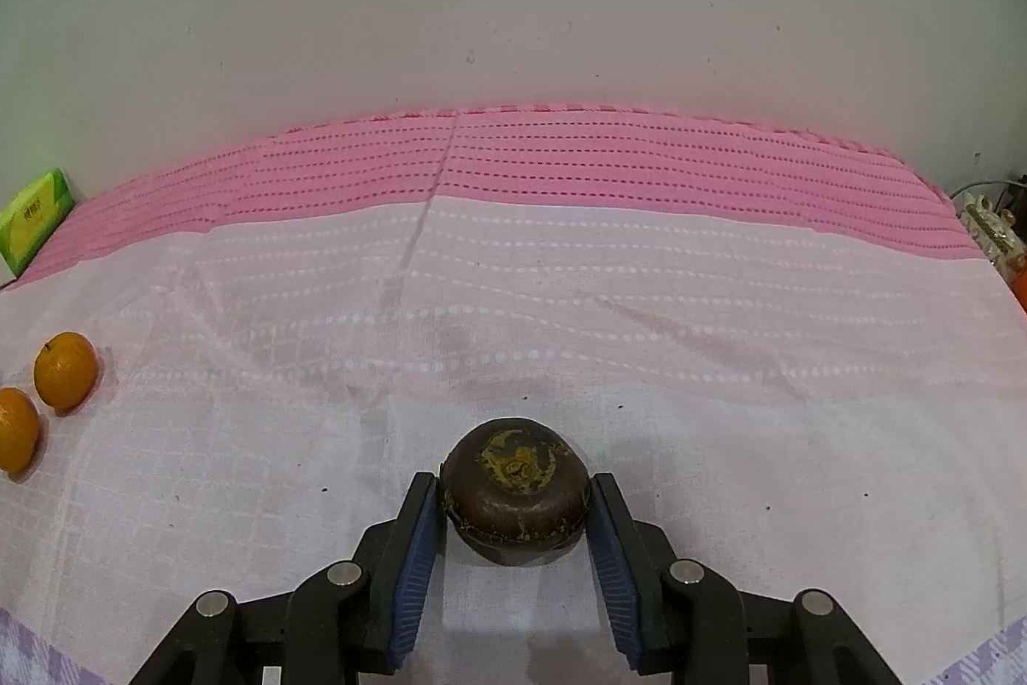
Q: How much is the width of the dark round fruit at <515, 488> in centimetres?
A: Approximately 3.5 cm.
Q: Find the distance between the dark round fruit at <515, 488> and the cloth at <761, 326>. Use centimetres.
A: Approximately 12.8 cm.
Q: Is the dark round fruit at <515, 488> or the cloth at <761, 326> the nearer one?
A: The dark round fruit.
